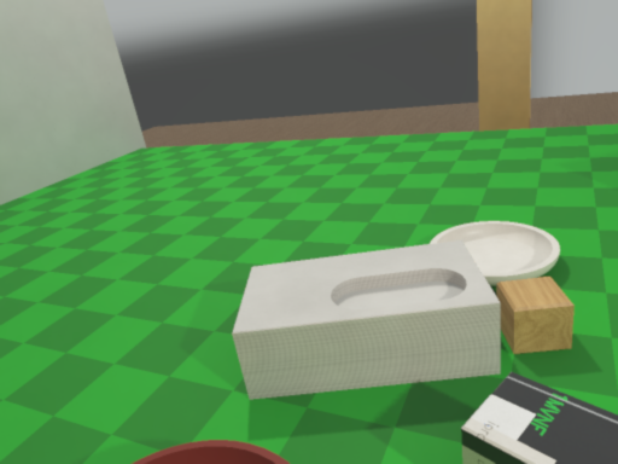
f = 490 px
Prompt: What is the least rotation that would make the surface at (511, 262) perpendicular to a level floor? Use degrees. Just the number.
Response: 90

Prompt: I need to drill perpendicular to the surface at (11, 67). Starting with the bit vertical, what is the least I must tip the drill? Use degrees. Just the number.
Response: 90

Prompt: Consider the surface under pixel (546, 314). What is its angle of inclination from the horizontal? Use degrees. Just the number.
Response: 89

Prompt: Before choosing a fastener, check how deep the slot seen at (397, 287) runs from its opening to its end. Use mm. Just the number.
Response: 8

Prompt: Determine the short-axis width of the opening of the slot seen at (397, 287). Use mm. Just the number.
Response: 31

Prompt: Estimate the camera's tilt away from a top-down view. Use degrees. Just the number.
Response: 67

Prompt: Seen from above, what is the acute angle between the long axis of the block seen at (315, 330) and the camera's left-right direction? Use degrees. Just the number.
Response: 2

